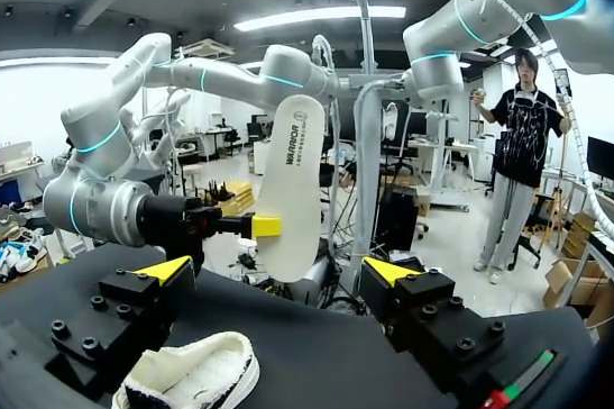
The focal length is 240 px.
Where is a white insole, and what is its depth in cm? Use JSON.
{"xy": [293, 166], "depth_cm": 30.0}
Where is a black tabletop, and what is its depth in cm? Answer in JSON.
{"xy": [322, 356], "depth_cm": 24.9}
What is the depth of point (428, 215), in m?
2.427
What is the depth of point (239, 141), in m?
7.023
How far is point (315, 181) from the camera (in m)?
0.296
